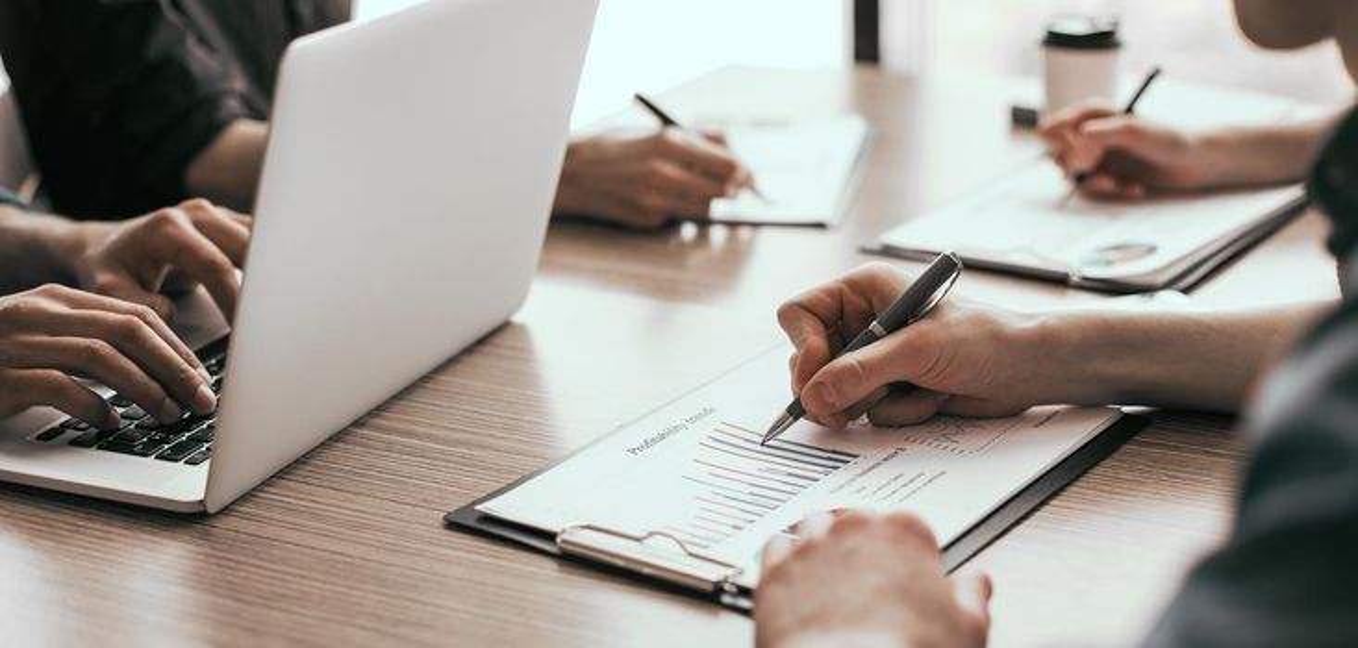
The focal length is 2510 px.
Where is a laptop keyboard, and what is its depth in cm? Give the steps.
Pixel: (149, 428)
Edges: (34, 439), (221, 391)
Size in the image = sqrt((221 - 34)^2 + (439 - 391)^2) = 193 px
True size: about 9.9 cm
Distance = focal length * true size / size in the image = 2510 * 9.9 / 193 = 128.8 cm
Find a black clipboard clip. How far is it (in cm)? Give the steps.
Pixel: (656, 560)
Edges: (556, 534), (747, 589)
Size in the image = sqrt((747 - 556)^2 + (589 - 534)^2) = 199 px
True size: about 9.1 cm
Distance = focal length * true size / size in the image = 2510 * 9.1 / 199 = 114.8 cm
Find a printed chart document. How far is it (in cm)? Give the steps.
Pixel: (788, 476)
Edges: (482, 504), (1116, 415)
Size in the image = sqrt((1116 - 482)^2 + (504 - 415)^2) = 640 px
True size: about 31.3 cm
Distance = focal length * true size / size in the image = 2510 * 31.3 / 640 = 122.8 cm
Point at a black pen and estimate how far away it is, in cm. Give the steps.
Pixel: (890, 323)
Edges: (760, 441), (960, 260)
Size in the image = sqrt((960 - 760)^2 + (441 - 260)^2) = 270 px
True size: about 13.7 cm
Distance = focal length * true size / size in the image = 2510 * 13.7 / 270 = 127.4 cm
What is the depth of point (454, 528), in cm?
120.0
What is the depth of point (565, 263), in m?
1.61
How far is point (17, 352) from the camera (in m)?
1.30
